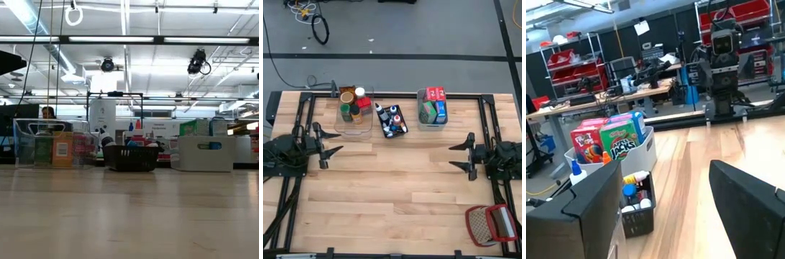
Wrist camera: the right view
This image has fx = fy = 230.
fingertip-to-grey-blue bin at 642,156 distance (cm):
39
